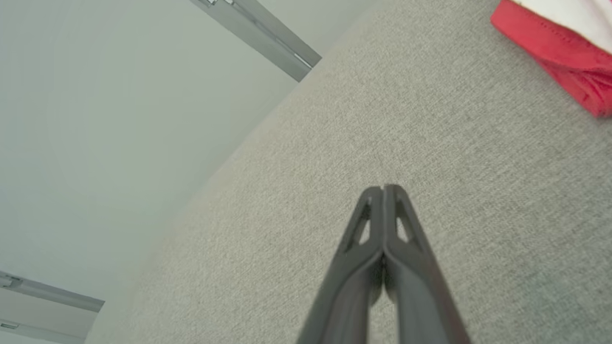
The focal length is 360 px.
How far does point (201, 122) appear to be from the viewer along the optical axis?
82.2 centimetres

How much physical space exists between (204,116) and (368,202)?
76.2cm

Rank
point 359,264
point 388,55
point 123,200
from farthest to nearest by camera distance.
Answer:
point 123,200 > point 388,55 > point 359,264

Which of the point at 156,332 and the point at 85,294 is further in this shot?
the point at 85,294

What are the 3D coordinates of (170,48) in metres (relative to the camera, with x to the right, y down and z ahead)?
(-0.245, -0.228, 0.716)

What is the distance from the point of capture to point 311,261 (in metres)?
0.228

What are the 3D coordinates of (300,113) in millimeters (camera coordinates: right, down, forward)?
(-3, -57, 361)

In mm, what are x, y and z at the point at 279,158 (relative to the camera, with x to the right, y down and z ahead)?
(-22, -12, 342)

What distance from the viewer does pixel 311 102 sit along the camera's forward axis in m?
0.351

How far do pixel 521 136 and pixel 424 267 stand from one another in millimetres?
113

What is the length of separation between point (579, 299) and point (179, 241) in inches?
16.96

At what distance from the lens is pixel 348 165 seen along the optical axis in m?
0.244

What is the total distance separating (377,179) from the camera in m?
0.213

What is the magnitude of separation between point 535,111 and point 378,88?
12.8 centimetres

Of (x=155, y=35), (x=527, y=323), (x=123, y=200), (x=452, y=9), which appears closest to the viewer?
(x=527, y=323)

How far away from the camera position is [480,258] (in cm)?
14.3

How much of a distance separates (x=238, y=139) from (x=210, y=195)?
0.414 metres

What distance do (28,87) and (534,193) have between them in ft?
2.894

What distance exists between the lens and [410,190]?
189mm

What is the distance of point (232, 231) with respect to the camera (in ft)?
1.116

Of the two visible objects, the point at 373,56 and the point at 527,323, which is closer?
the point at 527,323

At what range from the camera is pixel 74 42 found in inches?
27.64

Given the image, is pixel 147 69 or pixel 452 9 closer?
pixel 452 9
